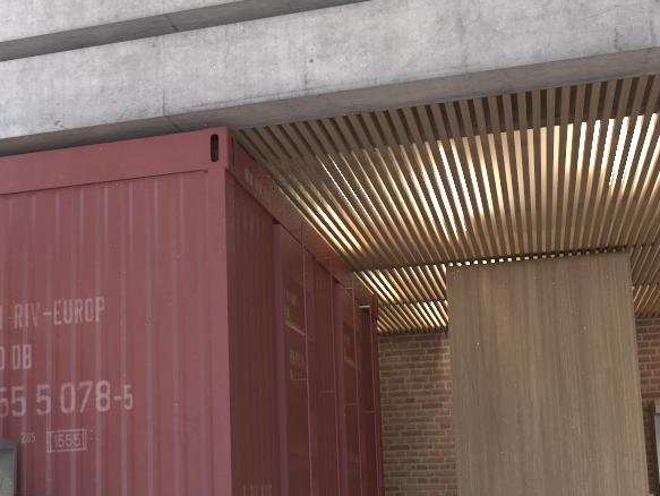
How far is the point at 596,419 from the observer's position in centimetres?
812

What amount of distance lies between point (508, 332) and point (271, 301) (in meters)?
3.14

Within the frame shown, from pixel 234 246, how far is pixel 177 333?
554 millimetres

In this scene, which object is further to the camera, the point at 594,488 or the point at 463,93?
the point at 594,488

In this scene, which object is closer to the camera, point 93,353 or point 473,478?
point 93,353

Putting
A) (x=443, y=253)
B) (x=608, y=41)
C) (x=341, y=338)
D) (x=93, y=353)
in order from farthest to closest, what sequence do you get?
(x=443, y=253) > (x=341, y=338) > (x=93, y=353) > (x=608, y=41)

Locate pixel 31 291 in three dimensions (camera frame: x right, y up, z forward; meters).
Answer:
(-1.61, -0.23, 5.24)

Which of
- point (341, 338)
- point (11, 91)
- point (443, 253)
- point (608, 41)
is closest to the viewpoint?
point (608, 41)

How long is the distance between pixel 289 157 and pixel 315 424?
184 centimetres

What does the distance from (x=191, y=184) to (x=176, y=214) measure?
0.58 ft

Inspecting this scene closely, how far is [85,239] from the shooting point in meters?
5.23

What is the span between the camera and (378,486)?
8334mm

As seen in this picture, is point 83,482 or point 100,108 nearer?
point 83,482

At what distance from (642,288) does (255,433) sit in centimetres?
612

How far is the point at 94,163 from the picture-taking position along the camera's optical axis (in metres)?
5.30

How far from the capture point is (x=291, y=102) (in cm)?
509

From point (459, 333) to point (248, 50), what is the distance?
160 inches

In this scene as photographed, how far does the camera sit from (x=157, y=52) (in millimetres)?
5253

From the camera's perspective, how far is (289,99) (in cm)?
505

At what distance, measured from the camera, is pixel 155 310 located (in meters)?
5.06

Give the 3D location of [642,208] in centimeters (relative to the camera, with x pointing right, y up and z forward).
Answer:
(222, 26, 736)

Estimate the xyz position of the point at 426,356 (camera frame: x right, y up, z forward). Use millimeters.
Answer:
(1199, -1362, 12510)

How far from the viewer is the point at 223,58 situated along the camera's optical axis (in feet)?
16.9
